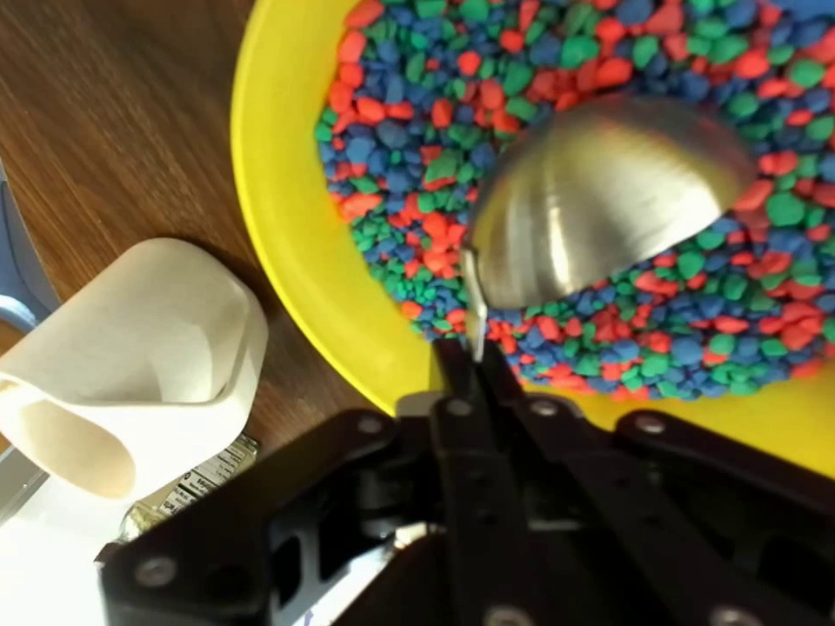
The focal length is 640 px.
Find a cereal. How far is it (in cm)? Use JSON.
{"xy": [397, 165], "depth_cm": 18.2}
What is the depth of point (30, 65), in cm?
27.8
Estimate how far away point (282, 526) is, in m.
0.096
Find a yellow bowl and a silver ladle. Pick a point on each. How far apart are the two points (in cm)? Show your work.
Yellow bowl: pixel (293, 227), depth ≈ 19.1 cm
Silver ladle: pixel (606, 196), depth ≈ 12.6 cm
Difference in the image plane ≈ 6.8 cm
Depth difference = 19.1 − 12.6 = 6.5 cm
Distance = √(difference in the image plane² + depth difference²) = √(6.8² + 6.5²) = 9.4 cm
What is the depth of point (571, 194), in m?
0.129
